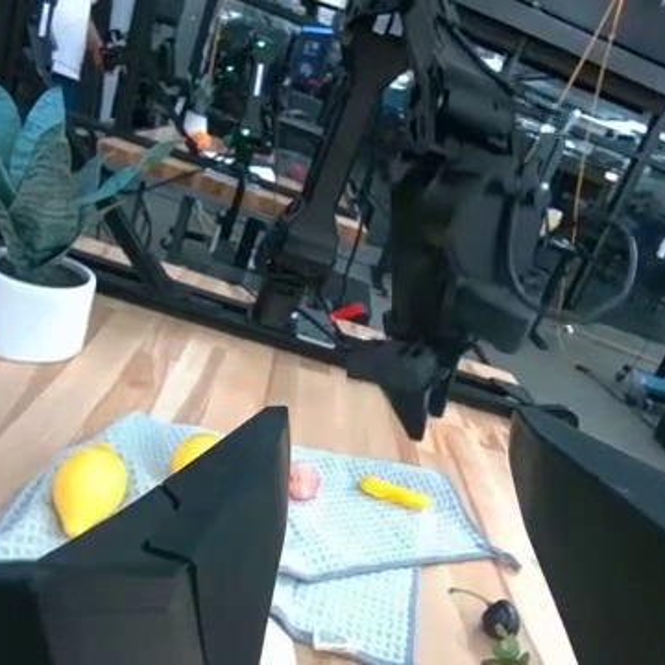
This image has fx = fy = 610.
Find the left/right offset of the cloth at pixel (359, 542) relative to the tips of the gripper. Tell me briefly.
From here, 0.4 in left.

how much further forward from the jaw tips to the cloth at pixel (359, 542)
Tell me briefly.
11.1 in ahead.

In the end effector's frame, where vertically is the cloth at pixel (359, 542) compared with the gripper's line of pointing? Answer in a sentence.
It's 10.2 in down.

